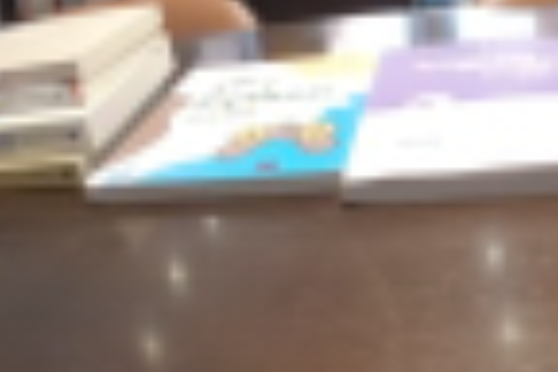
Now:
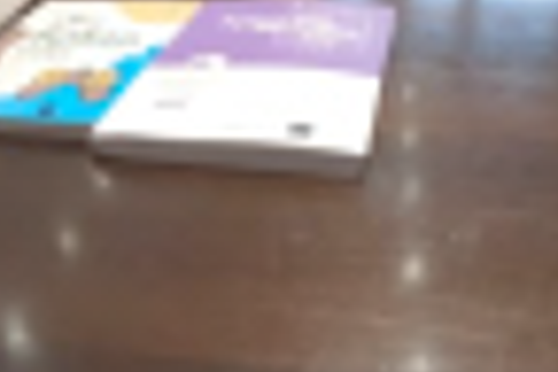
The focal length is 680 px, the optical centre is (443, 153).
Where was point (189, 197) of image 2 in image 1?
[487, 230]
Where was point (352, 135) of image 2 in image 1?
out of view
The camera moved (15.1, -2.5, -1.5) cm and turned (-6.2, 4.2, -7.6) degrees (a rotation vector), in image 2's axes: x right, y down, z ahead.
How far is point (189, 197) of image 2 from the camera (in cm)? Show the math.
In image 1: (487, 230)
Lens distortion: too large to triangulate
Estimated depth: about 40.1 cm
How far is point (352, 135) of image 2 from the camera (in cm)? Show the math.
In image 1: out of view, so can't triangulate
Estimated depth: about 44.6 cm
